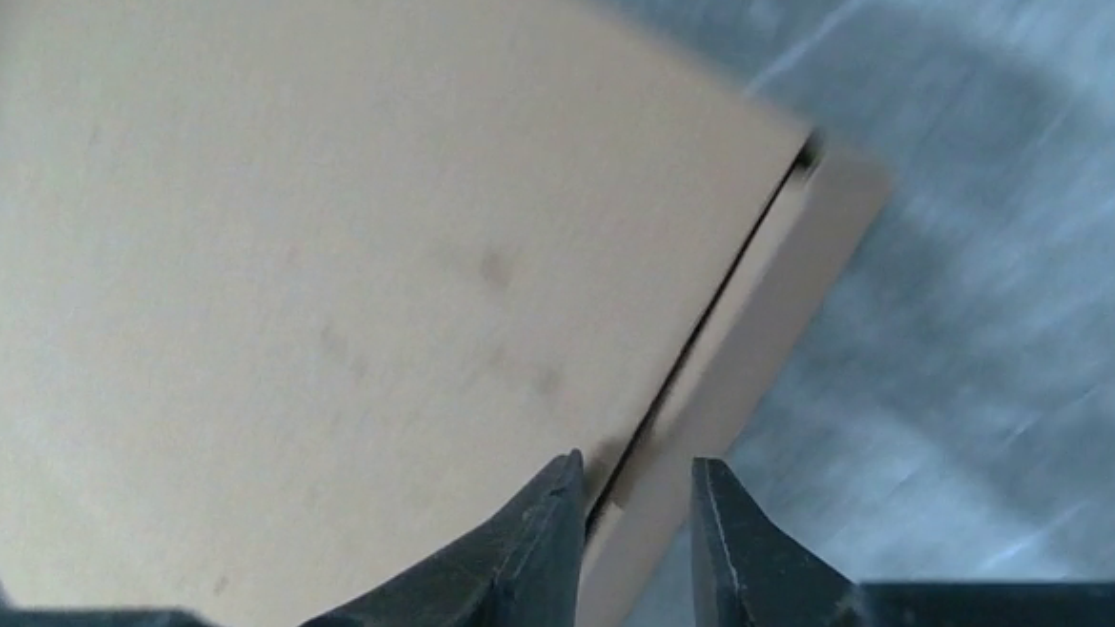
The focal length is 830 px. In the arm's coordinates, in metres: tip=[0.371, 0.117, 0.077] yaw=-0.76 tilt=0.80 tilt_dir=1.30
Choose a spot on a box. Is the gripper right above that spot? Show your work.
Box: at (355, 237)
Going straight down, the gripper lands at: (639, 474)
Error right in the picture ≈ -0.065 m
Error up in the picture ≈ 0.042 m
Picture right, in the arm's axes = (cos(yaw), sin(yaw)) = (cos(-0.76), sin(-0.76)) = (0.725, -0.689)
Picture up, in the arm's axes = (-sin(yaw), cos(yaw)) = (0.689, 0.725)
Move = error right × picture right + error up × picture up = -0.065 × (0.725, -0.689) + 0.042 × (0.689, 0.725) = (-0.018, 0.075) m
New position = tip + move = (0.371, 0.117) + (-0.018, 0.075) = (0.353, 0.192) m
Length of the move = √((-0.018)² + 0.075²) = 0.077 m
Lined up (within 0.02 m)? 0.077 ≥ 0.02, so no
